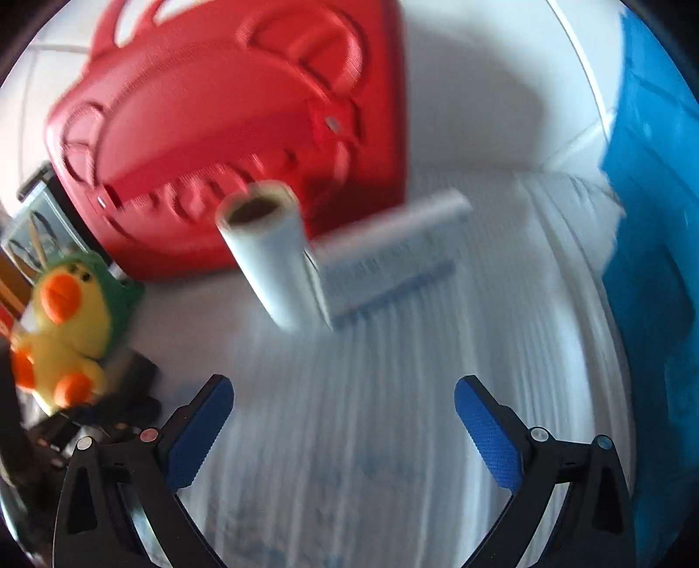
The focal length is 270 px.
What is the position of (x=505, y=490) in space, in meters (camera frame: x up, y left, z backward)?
(-0.118, -0.099, -0.111)

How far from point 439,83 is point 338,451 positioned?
38.3cm

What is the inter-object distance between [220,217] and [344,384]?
12.5 centimetres

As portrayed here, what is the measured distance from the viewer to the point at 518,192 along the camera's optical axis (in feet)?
0.905

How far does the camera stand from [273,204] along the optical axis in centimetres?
13.9

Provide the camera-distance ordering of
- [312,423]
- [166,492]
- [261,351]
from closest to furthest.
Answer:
[166,492]
[312,423]
[261,351]

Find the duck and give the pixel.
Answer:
[66,323]

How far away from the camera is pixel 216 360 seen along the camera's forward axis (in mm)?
186

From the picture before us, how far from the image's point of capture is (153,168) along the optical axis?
12.9cm

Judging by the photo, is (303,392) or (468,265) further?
(468,265)

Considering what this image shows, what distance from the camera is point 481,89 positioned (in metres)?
0.233

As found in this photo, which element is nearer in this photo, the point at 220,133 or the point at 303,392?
the point at 220,133

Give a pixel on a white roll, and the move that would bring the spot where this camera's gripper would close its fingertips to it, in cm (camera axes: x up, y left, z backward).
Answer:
(271, 262), offset (5.6, 4.1, -1.2)

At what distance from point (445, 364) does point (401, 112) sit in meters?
0.168

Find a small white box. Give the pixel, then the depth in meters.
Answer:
[389,258], 0.162 meters

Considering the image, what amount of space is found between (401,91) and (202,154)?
129mm

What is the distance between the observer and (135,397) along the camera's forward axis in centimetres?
15.3

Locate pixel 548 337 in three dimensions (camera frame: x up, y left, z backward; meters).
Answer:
(-0.031, -0.159, -0.165)

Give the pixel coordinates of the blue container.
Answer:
[655,219]

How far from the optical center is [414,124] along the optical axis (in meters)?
0.281

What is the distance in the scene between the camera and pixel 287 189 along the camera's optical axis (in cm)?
13.5
